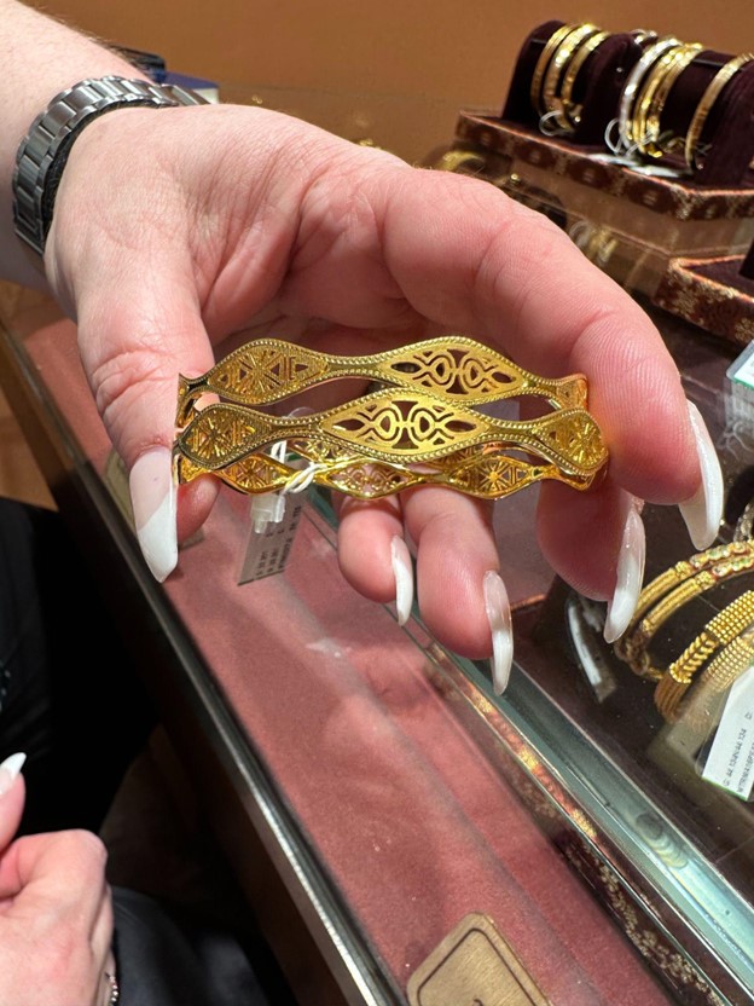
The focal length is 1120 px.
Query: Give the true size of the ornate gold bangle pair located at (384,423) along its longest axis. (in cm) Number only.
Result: 7.0
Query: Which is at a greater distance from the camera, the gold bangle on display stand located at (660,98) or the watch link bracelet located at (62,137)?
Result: gold bangle on display stand
